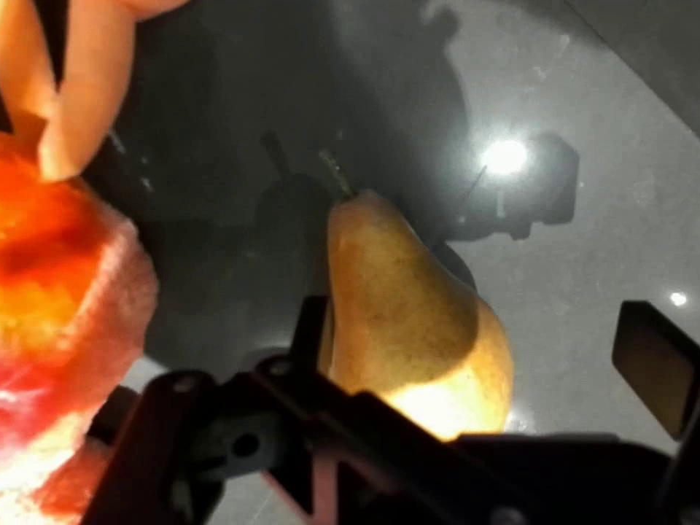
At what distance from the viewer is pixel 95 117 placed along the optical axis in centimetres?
14.8

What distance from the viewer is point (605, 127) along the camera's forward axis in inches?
9.01

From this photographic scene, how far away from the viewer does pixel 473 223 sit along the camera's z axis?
0.223m

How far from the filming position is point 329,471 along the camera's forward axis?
0.095m

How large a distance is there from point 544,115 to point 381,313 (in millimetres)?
118

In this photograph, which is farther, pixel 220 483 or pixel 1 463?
pixel 1 463

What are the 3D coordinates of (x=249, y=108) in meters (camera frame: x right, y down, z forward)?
(-0.035, -0.054, 0.189)

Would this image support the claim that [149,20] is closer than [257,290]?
Yes

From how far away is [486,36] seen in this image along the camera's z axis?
20.5 cm

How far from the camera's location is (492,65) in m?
0.208

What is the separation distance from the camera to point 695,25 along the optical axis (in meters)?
1.306

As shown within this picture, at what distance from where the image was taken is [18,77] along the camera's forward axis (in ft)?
0.507

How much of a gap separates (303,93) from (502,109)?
0.081 metres

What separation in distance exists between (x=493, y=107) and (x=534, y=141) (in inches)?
0.97

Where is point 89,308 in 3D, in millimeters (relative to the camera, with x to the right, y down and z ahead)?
(-69, 12, 145)

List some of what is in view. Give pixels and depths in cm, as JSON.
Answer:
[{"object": "brown-yellow pear", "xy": [405, 292], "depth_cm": 16.7}, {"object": "red-orange plush doll", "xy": [4, 306], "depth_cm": 12.9}]

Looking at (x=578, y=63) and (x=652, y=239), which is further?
(x=652, y=239)

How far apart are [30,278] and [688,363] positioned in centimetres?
15.7
